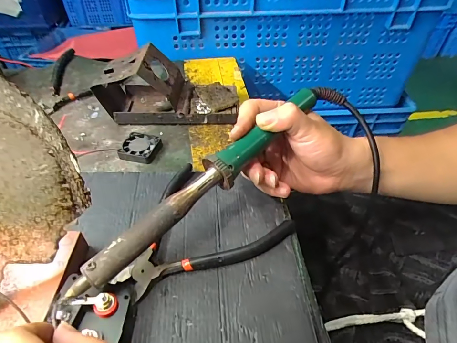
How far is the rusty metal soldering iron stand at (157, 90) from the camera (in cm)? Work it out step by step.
Edge pixels: (93, 94), (236, 92)
Real span: about 18.8 cm
Span in the image = sqrt((236 - 93)^2 + (94 - 92)^2) = 143 px
Focal length: about 320 px
Distance from the camera = focal length * real span / span in the image = 320 * 18.8 / 143 = 42.1 cm
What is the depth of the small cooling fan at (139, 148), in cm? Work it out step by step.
Edge pixels: (118, 149), (160, 149)
Real span: about 5.0 cm
Span in the image = 160 - 118 = 42 px
Distance from the camera = focal length * real span / span in the image = 320 * 5.0 / 42 = 38.1 cm
